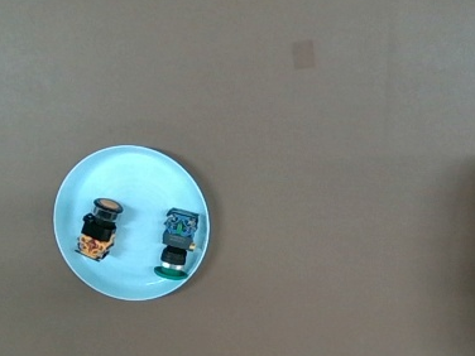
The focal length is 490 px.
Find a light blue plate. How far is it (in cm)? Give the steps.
Location: (132, 174)
Edge pixels: (78, 276), (183, 171)
Span in the image = sqrt((183 - 78)**2 + (276 - 171)**2) = 148 px
Real span ~ 18.1 cm
Depth = focal length * real span / span in the image = 490 * 18.1 / 148 = 59.9 cm
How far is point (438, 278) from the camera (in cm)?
57.6
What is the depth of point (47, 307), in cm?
61.8
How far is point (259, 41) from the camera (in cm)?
54.4
